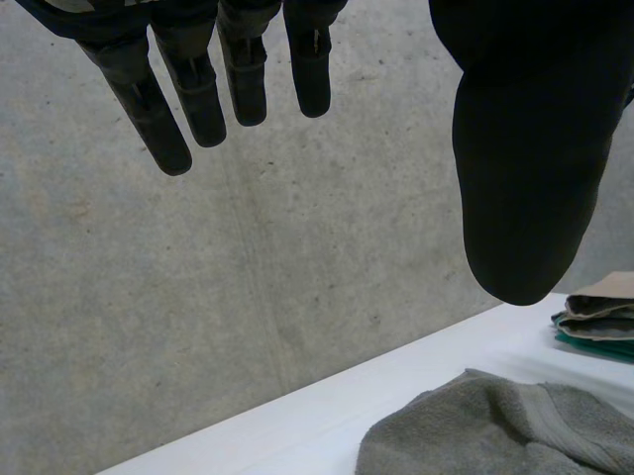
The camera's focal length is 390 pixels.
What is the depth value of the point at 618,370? ~522 mm
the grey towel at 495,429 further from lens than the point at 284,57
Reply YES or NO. NO
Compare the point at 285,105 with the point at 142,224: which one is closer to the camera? The point at 142,224
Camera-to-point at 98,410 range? ~614 mm
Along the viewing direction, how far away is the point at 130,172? ~641 mm
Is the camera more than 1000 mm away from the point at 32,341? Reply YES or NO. NO
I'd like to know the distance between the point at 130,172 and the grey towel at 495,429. ~641 mm
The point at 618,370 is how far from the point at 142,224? ~740 mm
